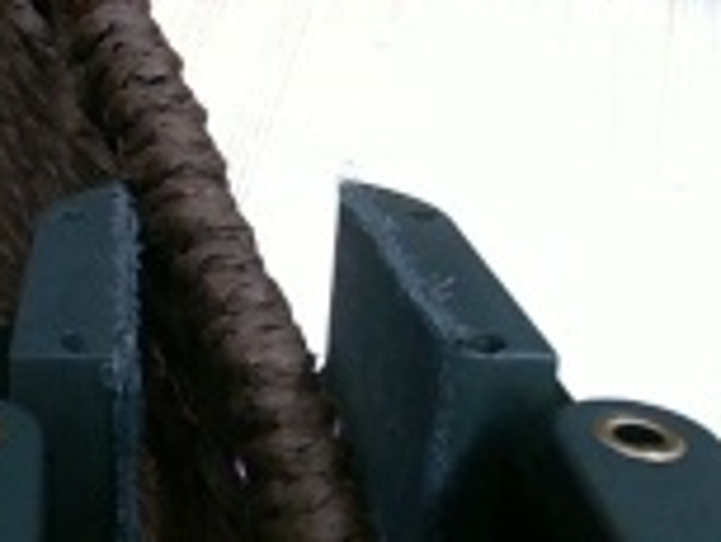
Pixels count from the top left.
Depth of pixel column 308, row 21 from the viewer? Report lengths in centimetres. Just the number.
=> 28.8
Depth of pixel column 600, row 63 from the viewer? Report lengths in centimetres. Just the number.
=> 31.0
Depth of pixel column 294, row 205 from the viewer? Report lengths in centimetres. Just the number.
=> 25.5
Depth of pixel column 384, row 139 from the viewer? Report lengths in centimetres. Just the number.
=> 27.4
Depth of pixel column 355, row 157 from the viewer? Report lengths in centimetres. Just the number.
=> 26.8
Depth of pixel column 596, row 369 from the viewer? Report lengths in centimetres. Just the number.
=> 25.4
